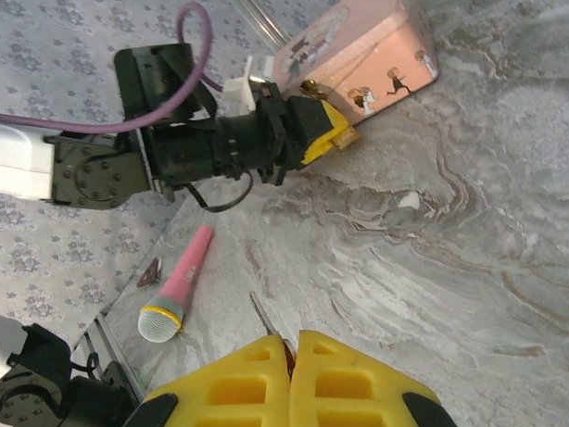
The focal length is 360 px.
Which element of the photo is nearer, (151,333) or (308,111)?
(308,111)

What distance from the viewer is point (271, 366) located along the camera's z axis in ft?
0.242

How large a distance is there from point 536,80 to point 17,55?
0.729 metres

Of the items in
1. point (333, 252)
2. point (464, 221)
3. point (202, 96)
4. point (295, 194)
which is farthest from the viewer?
point (295, 194)

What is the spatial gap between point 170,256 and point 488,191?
1.628 feet

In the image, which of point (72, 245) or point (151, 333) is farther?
point (72, 245)

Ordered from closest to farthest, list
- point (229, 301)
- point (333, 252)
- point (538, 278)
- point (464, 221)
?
1. point (538, 278)
2. point (464, 221)
3. point (333, 252)
4. point (229, 301)

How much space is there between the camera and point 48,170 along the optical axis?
263 millimetres

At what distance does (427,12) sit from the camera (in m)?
0.490

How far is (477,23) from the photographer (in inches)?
15.64

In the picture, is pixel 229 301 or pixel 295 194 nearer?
pixel 229 301

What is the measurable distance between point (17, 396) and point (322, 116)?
38.6cm

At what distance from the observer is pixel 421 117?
1.215ft

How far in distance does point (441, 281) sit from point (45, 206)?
649 mm

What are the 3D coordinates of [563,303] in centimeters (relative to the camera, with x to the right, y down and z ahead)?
(15.2, 4.9, 19.3)

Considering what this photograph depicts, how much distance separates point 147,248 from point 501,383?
26.54 inches

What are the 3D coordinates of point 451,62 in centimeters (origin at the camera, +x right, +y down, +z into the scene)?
(18.0, -16.3, 38.8)

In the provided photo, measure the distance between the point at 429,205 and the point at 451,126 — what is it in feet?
0.292

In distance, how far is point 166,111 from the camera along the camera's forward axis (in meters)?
0.273

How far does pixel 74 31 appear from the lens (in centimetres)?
63.8

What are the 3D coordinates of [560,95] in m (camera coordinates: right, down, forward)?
(0.209, -0.089, 0.271)

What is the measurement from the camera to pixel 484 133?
0.301 metres

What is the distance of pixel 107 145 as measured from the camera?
278mm
